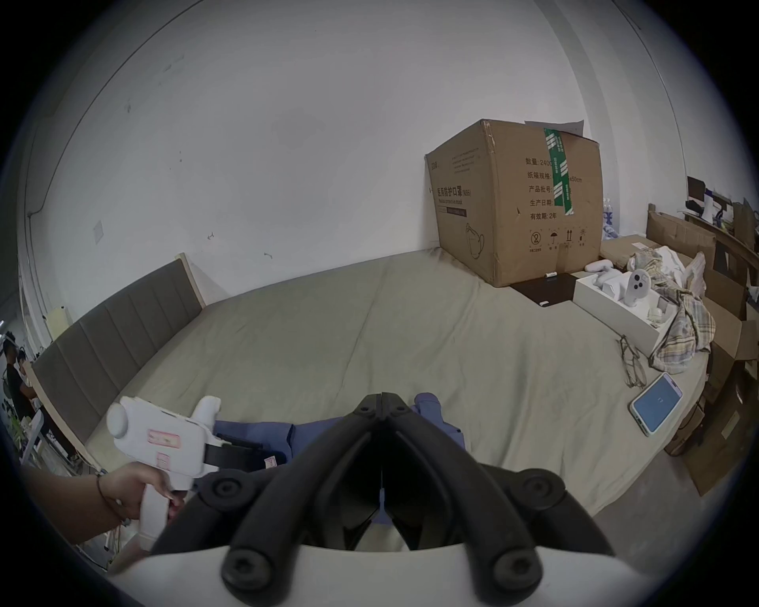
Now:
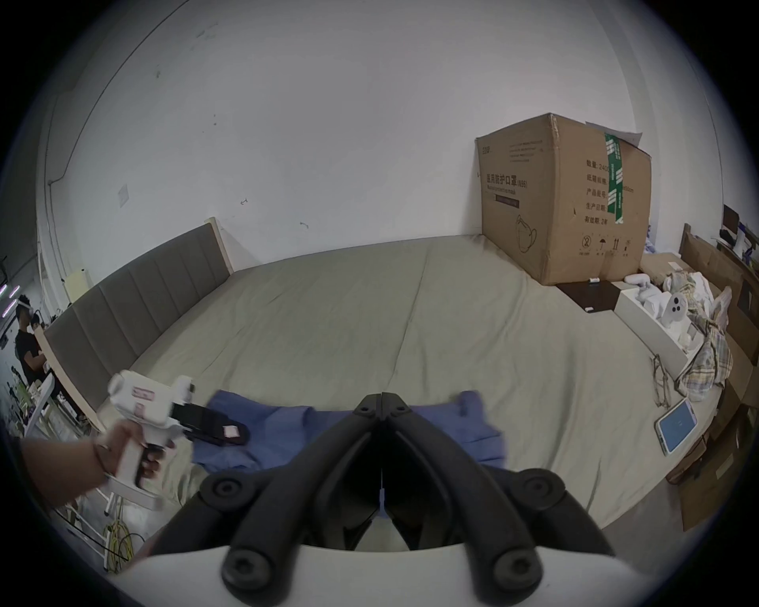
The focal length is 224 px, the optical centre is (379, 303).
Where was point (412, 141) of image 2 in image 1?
[363, 165]
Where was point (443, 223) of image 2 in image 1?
[401, 241]
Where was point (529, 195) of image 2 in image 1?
[473, 203]
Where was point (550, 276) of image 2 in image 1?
[502, 277]
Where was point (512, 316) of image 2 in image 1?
[461, 321]
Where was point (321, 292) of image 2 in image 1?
[282, 318]
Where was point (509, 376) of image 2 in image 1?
[455, 378]
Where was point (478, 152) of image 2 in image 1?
[428, 168]
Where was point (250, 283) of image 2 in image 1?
[220, 315]
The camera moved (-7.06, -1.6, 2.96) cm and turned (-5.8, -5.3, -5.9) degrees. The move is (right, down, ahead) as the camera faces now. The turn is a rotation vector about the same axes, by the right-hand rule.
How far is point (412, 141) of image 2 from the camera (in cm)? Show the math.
In image 1: (363, 165)
Lens distortion: too large to triangulate
Depth: about 86.9 cm
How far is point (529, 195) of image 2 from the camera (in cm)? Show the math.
In image 1: (473, 203)
Lens distortion: too large to triangulate
Depth: about 55.0 cm
